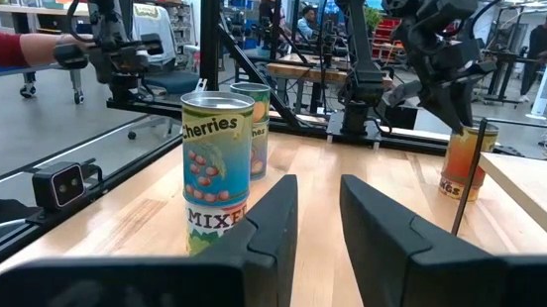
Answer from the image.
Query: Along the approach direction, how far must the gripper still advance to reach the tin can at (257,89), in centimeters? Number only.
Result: 42.4
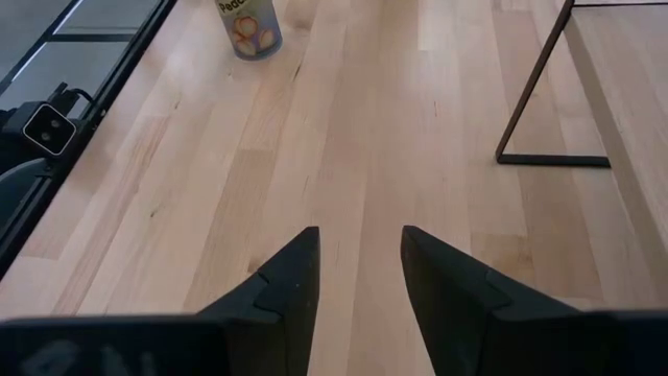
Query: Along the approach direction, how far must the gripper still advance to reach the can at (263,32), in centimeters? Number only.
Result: 35.7
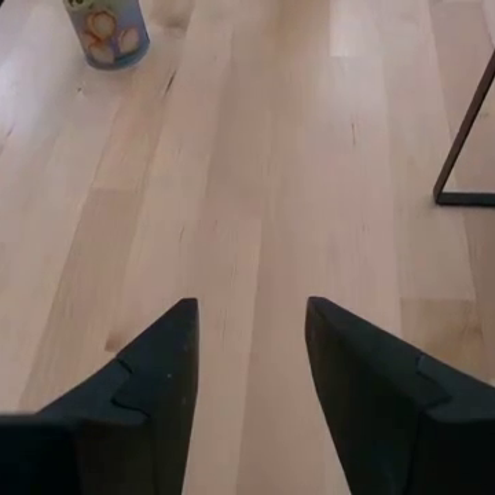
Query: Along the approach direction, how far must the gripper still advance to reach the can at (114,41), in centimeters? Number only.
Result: 35.5
